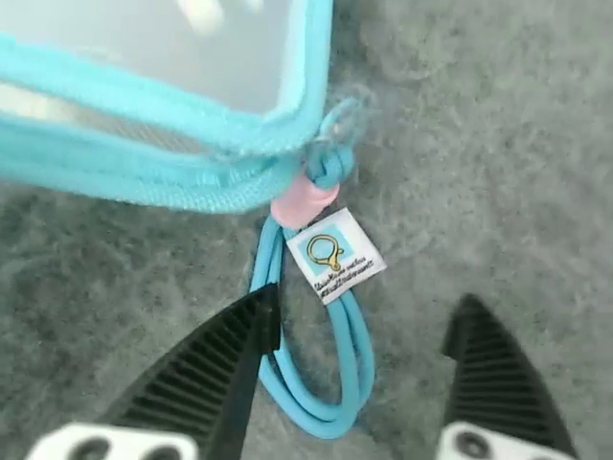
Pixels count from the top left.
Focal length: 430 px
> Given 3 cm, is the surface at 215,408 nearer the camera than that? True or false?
False.
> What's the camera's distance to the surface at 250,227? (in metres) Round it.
0.17 m.
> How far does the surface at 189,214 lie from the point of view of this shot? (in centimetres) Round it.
17 cm.
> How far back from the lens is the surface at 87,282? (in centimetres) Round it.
17 cm.
